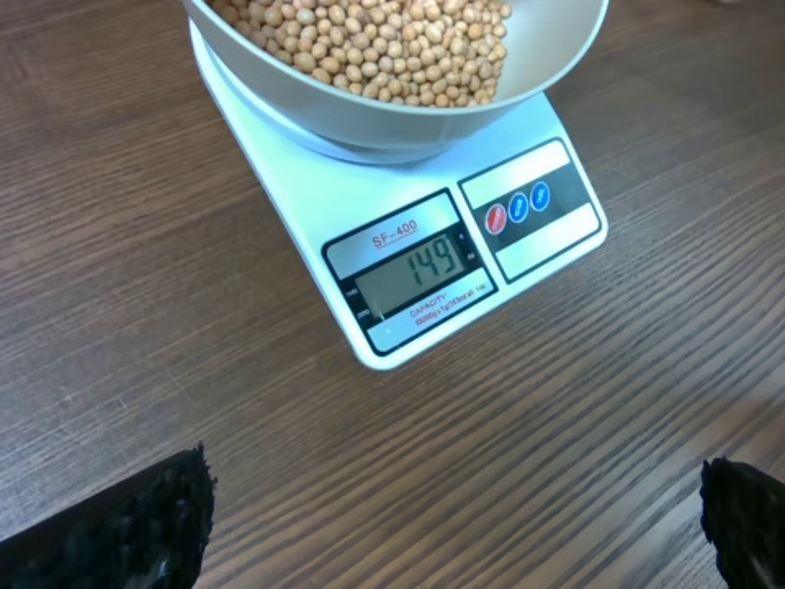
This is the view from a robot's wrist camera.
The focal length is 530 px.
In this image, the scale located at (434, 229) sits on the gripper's left.
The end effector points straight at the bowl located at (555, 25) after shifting 4 centimeters right and 8 centimeters up.
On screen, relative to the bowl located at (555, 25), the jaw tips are lower.
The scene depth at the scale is 25 centimeters.
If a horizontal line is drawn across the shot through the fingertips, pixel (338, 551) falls below it.
